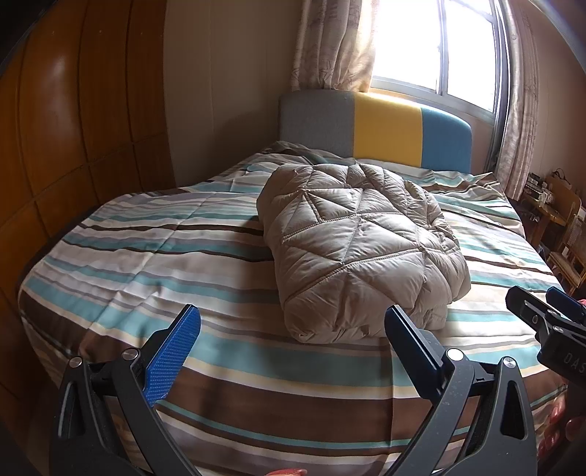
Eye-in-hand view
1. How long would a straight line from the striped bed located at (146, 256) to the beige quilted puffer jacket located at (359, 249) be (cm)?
37.8 centimeters
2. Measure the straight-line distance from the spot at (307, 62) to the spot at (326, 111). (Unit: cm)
33.4 centimeters
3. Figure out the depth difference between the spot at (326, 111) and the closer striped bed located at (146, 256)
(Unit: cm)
60.8 centimeters
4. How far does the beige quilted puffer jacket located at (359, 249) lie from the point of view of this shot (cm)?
26.1 centimeters
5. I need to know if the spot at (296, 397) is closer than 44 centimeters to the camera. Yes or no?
Yes
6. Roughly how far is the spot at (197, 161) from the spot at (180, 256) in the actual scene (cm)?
138.6 centimeters
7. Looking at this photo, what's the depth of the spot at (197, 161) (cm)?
148.9 centimeters
